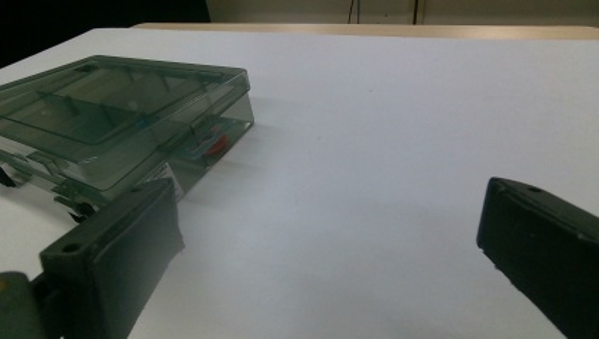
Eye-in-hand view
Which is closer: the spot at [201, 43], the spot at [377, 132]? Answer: the spot at [377, 132]
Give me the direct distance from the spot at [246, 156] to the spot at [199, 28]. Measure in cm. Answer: about 43.6 centimeters
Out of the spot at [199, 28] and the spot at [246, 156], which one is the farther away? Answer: the spot at [199, 28]
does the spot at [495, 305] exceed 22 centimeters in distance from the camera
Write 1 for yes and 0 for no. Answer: 0
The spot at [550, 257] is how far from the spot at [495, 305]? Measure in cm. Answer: about 7.6 centimeters
